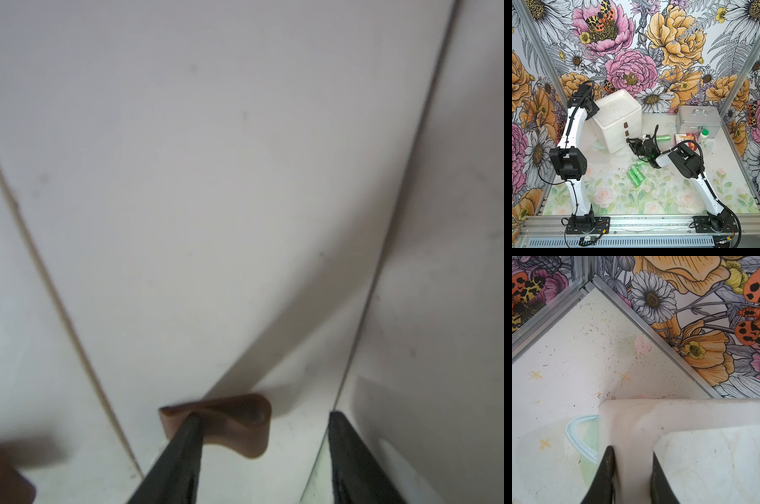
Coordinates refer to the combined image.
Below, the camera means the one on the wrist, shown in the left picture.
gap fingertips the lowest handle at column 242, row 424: 8 mm
